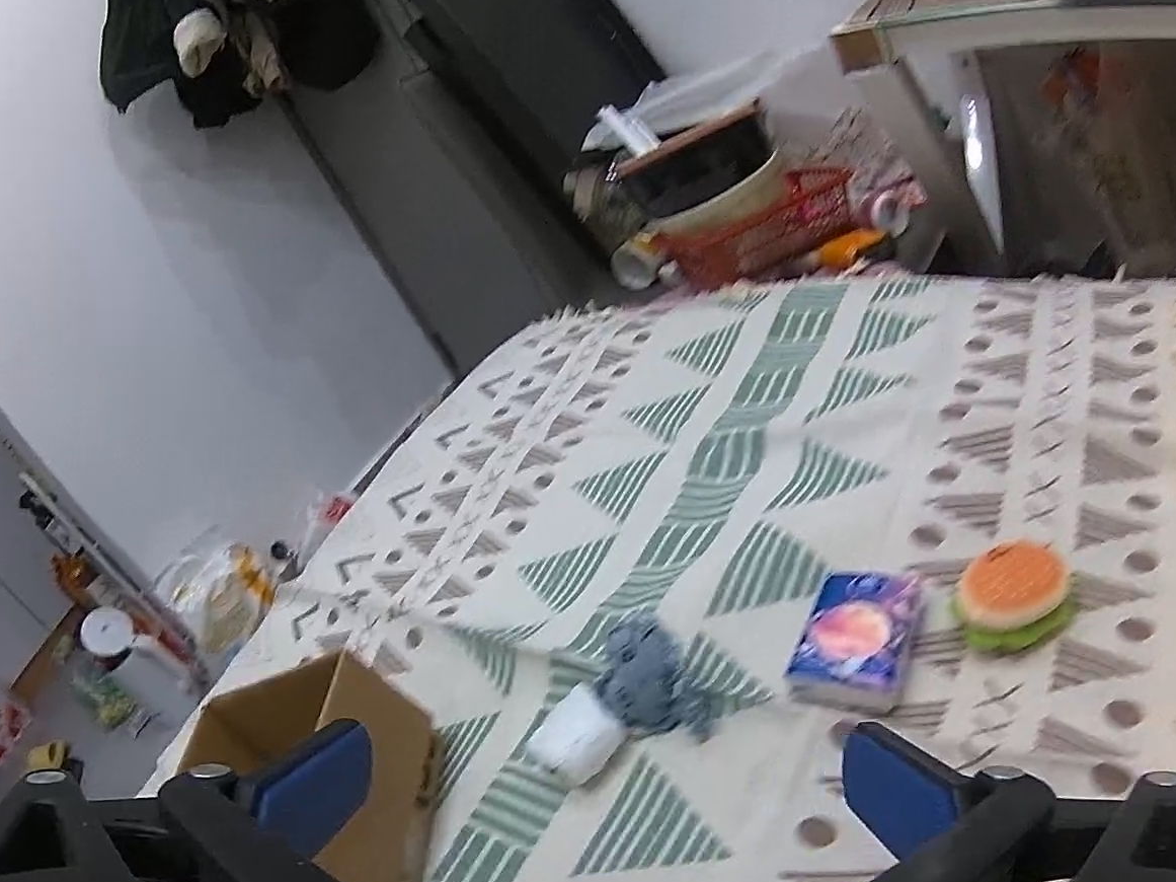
**narrower than 4 inches, the white soft roll? True or false?**
true

**In this picture, how far from the camera is the blue tissue pack in inches? Use a full sentence.**
The estimated depth of the blue tissue pack from the camera is 12.9 inches.

**Which one's nearer, the plush burger or the white soft roll? Use a full sentence.**
Comparing the plush burger with the white soft roll, the nearer to the camera is the plush burger.

